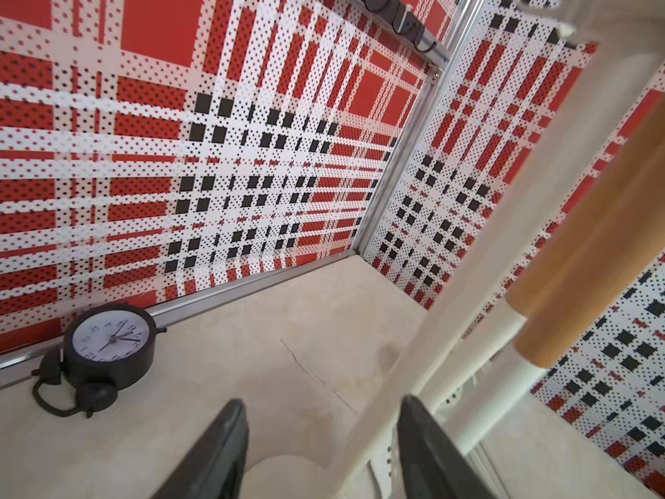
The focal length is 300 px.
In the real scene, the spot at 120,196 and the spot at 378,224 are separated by 0.610 metres, point to point.
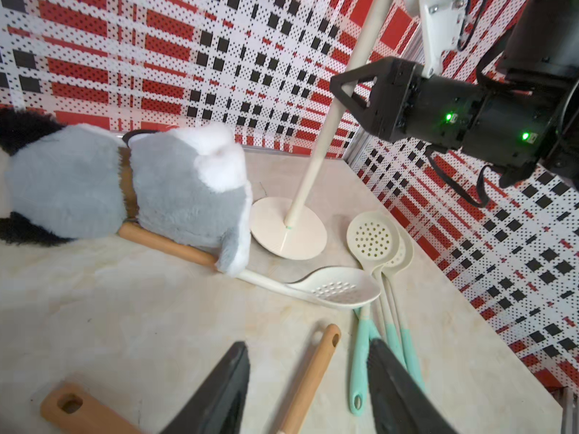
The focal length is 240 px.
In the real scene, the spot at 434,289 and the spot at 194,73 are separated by 0.631 metres, point to point.
